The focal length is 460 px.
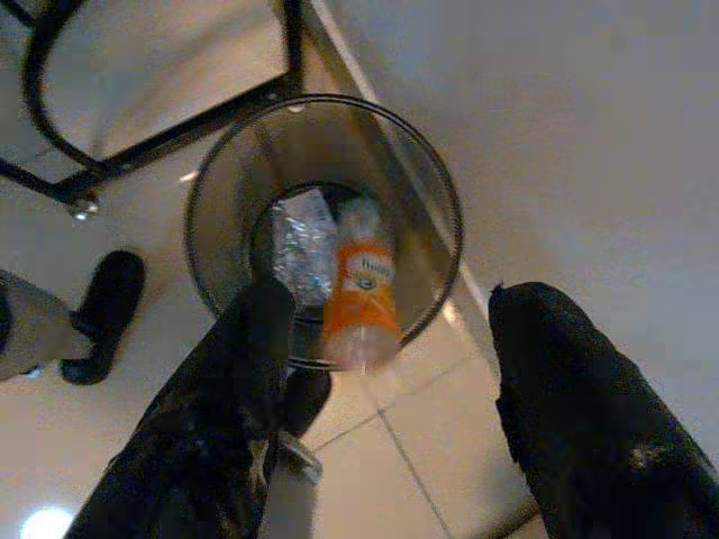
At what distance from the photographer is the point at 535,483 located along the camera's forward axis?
0.248 ft

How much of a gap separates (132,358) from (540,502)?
2.214ft

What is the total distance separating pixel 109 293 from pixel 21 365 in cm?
20.0

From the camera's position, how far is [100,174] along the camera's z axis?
0.611 metres

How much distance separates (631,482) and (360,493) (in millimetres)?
695

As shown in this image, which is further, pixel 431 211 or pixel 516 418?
pixel 431 211

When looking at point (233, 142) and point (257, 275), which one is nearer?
point (233, 142)

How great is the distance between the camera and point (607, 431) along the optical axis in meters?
0.061

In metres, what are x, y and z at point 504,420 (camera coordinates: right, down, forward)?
(0.029, 0.029, 0.089)

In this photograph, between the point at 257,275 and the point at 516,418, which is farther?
the point at 257,275

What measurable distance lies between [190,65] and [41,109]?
22.7 cm

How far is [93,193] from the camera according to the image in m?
0.629

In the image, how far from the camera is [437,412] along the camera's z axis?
2.240 feet

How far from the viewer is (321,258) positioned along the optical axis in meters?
0.630

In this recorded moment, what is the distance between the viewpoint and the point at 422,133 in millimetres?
523

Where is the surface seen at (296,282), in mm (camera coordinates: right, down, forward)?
(-83, 19, 625)

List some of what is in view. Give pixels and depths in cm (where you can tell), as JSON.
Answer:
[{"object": "round black waste bin", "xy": [230, 170]}, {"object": "crumpled silver wrapper", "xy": [293, 241], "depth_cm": 62.8}, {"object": "small orange-labelled bottle", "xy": [360, 293], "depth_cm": 44.3}]

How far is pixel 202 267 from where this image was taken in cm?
45.7
